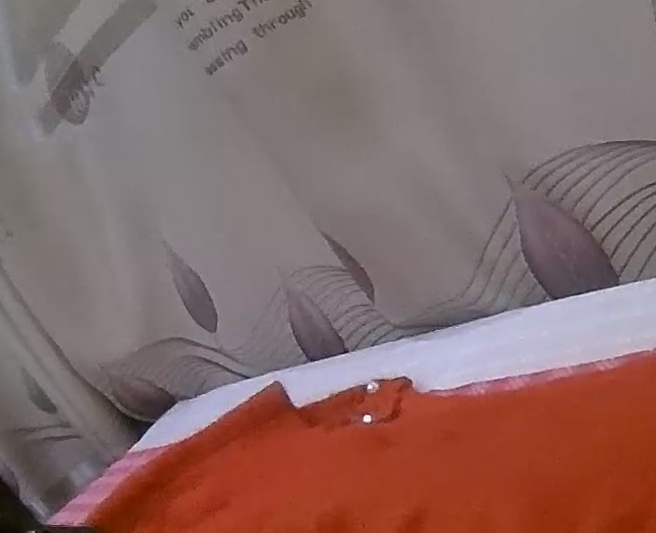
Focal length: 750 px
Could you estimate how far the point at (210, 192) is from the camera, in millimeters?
596 mm from the camera.

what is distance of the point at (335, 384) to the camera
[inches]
Looks like 20.1 in.

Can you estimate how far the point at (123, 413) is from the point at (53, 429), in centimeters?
They're about 37.2 cm apart.

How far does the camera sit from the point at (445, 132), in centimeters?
About 41.8 cm.

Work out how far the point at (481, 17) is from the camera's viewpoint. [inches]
It's roughly 14.6 in from the lens.

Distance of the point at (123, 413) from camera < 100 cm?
yes

